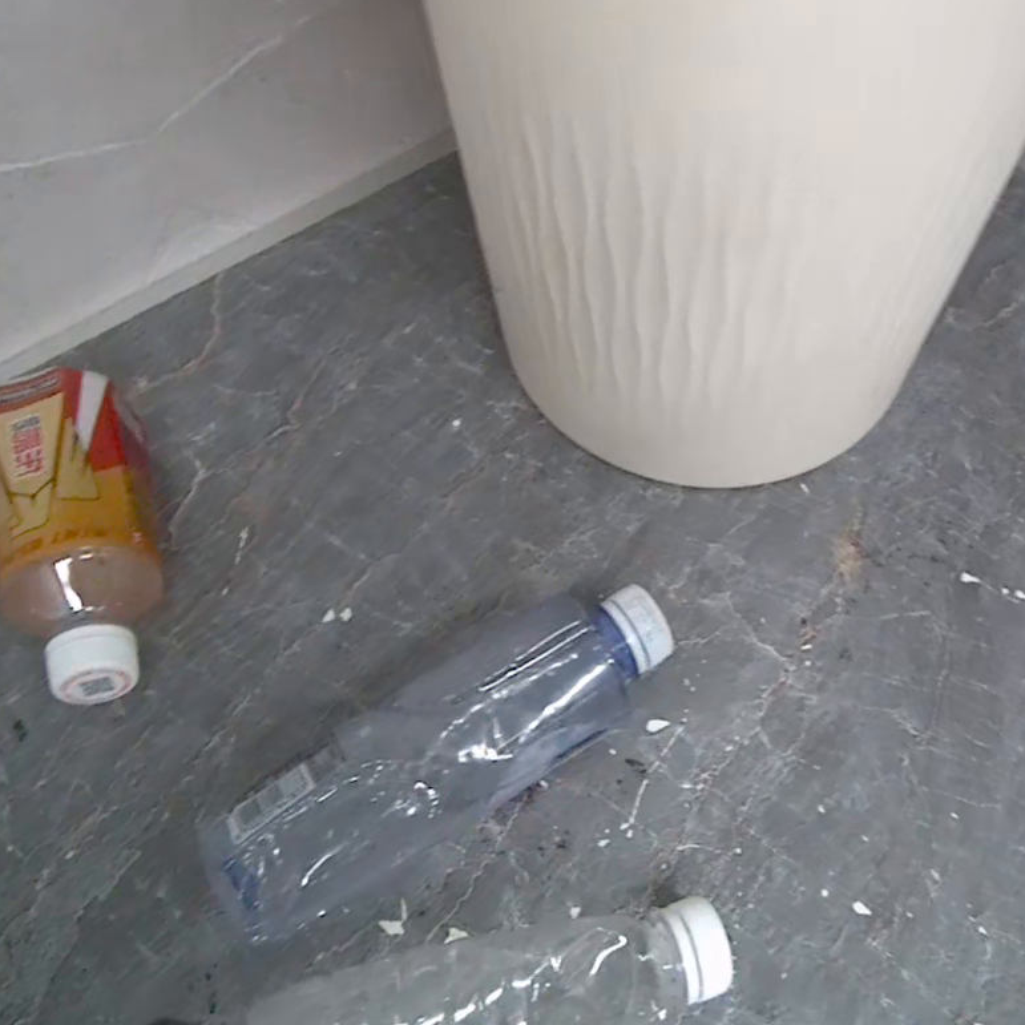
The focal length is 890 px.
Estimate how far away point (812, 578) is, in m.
0.413
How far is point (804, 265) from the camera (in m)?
0.306
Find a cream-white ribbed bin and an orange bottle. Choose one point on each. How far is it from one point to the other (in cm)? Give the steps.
Cream-white ribbed bin: pixel (739, 114), depth ~ 25.4 cm
Orange bottle: pixel (56, 435), depth ~ 36.8 cm
Gap across the image ~ 27.9 cm
Depth gap = 36.8 - 25.4 = 11.4 cm
Total distance = sqrt(gap across the image**2 + depth gap**2) = sqrt(27.9**2 + 11.4**2) = 30.1 cm
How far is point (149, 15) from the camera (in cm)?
41.9
